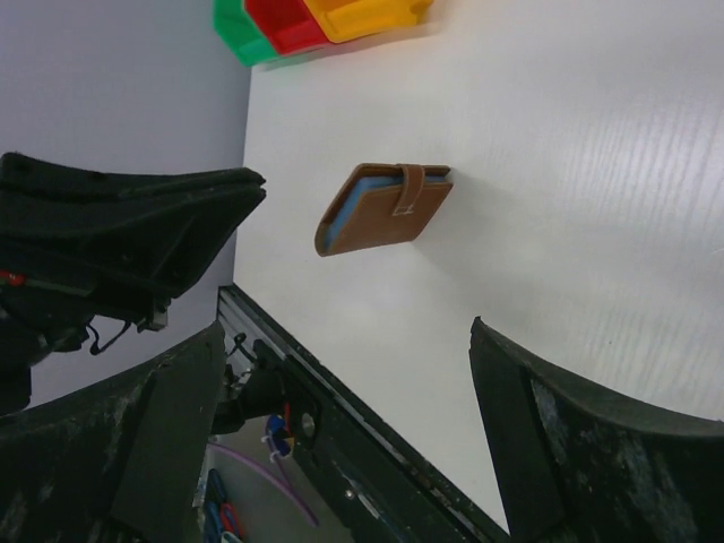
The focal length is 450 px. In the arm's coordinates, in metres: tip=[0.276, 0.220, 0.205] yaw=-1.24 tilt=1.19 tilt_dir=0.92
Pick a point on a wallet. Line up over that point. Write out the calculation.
Wallet: at (386, 204)
Spot straight below the gripper: (617, 306)
Gap right in the picture ≈ -0.129 m
Gap up in the picture ≈ 0.072 m
Picture right, in the arm's axes = (cos(yaw), sin(yaw)) = (cos(-1.24), sin(-1.24)) = (0.325, -0.946)
Picture up, in the arm's axes = (-sin(yaw), cos(yaw)) = (0.946, 0.325)
Move = gap right × picture right + gap up × picture up = -0.129 × (0.325, -0.946) + 0.072 × (0.946, 0.325) = (0.026, 0.145) m
Goal = tip + move = (0.276, 0.220) + (0.026, 0.145) = (0.302, 0.365) m
Distance to move = √(0.026² + 0.145²) = 0.147 m
Lined up already (within 0.02 m)? 0.147 ≥ 0.02, so no
